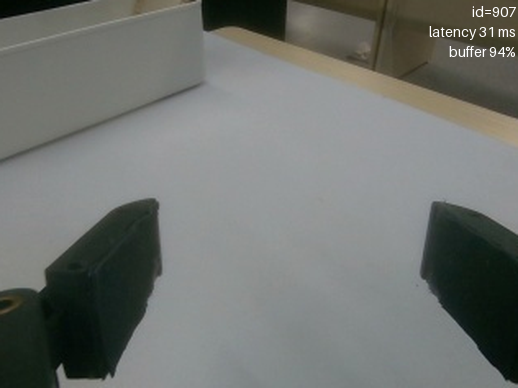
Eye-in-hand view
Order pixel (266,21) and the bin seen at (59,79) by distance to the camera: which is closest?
bin seen at (59,79)
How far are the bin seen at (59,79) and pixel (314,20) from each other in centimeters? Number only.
270.3
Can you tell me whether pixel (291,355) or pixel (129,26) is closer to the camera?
pixel (291,355)
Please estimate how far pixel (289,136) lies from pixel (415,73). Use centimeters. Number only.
197.5
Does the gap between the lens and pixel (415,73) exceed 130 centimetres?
Yep.
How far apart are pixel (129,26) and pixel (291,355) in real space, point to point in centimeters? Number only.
32.3
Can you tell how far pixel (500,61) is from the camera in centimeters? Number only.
208.7
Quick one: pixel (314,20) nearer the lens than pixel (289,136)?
Nope.
